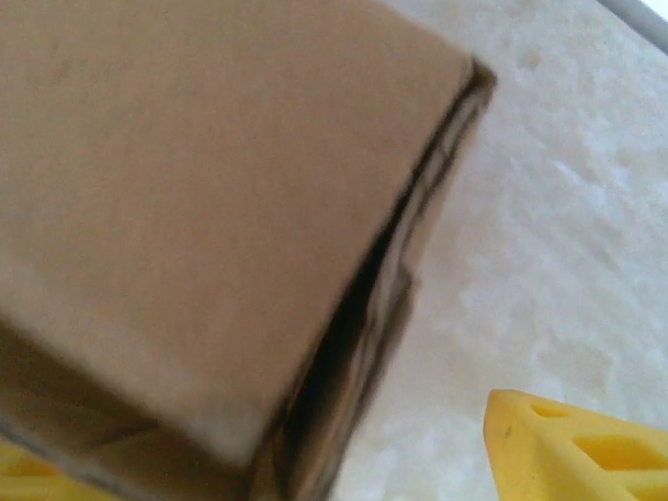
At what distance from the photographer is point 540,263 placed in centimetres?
21.5

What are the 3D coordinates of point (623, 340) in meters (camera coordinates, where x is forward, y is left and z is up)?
(0.210, -0.144, -0.045)

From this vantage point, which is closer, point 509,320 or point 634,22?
point 509,320

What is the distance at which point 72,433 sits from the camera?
72 mm

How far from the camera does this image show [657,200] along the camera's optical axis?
0.24 meters

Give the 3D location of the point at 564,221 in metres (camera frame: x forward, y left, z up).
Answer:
(0.225, -0.122, 0.015)

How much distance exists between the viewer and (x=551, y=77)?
25.5 cm

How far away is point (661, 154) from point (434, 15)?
15.8 cm

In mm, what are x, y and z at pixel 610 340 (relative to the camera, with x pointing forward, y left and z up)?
(209, -136, -44)

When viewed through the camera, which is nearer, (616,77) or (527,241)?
(527,241)

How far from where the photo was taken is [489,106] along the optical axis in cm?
23.7

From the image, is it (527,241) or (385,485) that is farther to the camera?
(527,241)

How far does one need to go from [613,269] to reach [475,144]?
0.10 m

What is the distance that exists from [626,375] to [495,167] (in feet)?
0.40

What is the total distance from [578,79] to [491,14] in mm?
66

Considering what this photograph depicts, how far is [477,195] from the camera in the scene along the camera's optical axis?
0.22 meters

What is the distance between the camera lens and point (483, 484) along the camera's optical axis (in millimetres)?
179

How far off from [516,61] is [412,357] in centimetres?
18.7

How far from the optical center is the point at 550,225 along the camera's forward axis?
22.3cm

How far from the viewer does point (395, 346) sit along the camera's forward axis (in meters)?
0.19

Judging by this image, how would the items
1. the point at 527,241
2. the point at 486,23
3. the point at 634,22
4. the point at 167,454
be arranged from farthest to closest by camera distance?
the point at 634,22 > the point at 486,23 > the point at 527,241 > the point at 167,454

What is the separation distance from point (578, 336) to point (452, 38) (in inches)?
7.05

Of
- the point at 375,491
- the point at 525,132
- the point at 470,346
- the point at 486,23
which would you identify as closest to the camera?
the point at 375,491
